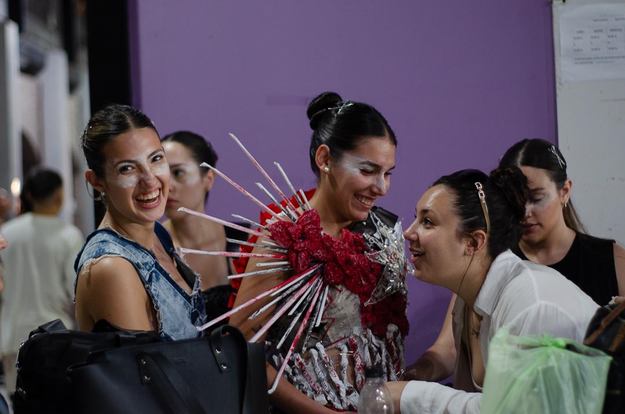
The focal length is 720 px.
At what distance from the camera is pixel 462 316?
237cm

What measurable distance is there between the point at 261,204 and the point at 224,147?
102cm

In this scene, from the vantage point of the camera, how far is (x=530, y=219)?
277 centimetres

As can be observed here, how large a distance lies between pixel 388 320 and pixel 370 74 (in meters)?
1.24

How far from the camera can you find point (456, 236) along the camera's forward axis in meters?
2.21

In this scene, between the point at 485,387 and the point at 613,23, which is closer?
the point at 485,387

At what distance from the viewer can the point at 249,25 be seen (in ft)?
10.5

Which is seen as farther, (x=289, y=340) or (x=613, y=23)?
(x=613, y=23)

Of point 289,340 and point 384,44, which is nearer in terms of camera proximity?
point 289,340

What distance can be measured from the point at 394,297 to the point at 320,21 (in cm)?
138

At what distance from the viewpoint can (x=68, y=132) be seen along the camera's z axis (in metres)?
12.5

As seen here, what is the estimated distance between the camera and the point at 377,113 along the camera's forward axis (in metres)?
2.46

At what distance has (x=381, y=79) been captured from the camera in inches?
126

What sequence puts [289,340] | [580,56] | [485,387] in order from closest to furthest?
[485,387], [289,340], [580,56]

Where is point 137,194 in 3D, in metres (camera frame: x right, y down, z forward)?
(-0.53, -0.04, 2.20)

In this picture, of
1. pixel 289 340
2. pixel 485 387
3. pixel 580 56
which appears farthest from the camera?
pixel 580 56

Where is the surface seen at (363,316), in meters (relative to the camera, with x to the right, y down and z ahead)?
(0.17, 0.36, 2.36)

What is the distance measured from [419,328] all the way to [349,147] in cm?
111

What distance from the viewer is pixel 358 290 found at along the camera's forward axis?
2.34 metres

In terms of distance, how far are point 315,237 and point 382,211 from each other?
0.45m

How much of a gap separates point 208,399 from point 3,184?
7123mm

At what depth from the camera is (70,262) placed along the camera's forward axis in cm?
515

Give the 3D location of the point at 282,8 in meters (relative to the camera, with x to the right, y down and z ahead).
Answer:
(-0.13, -0.88, 3.21)
